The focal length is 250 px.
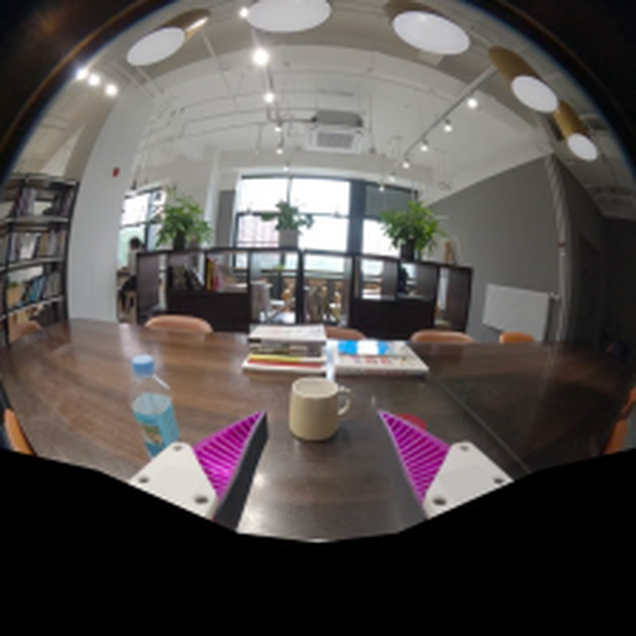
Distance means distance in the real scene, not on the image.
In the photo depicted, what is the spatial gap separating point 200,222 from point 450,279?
2.39m

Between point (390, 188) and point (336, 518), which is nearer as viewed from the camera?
point (336, 518)

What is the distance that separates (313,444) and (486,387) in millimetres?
532

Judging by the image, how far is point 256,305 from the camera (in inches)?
74.59

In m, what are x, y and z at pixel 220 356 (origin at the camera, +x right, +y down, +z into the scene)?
(-0.320, 0.127, 0.755)

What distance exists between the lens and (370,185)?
5.88 m

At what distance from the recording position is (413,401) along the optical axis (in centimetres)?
53.2

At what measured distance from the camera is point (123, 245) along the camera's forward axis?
207.71 inches

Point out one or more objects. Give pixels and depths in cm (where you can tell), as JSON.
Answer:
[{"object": "dark wooden table", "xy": [484, 393], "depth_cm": 54.5}, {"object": "bookshelf", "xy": [32, 245]}, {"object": "mug", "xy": [316, 407], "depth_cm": 38.0}, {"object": "water bottle", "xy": [154, 415]}]

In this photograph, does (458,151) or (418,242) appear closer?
(418,242)

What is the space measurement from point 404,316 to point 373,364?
129.8 centimetres

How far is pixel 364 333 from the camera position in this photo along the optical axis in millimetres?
1853

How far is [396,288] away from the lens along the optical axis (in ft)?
6.11

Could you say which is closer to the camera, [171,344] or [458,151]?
[171,344]

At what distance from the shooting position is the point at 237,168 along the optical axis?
5.26 meters

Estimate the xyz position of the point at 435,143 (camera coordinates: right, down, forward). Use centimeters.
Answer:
(240.6, -357.6, 370.9)

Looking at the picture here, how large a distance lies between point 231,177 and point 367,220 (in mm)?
3823

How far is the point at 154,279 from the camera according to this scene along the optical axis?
6.698 feet
